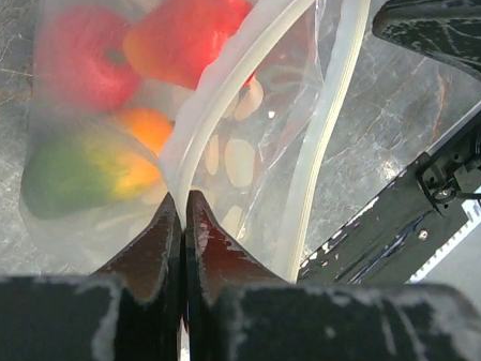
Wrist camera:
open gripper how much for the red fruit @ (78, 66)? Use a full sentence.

A grasp on the red fruit @ (78, 66) requires a jaw opening of about 6.9 cm.

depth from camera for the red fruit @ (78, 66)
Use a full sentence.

The red fruit @ (78, 66) sits 33.6 cm from the camera.

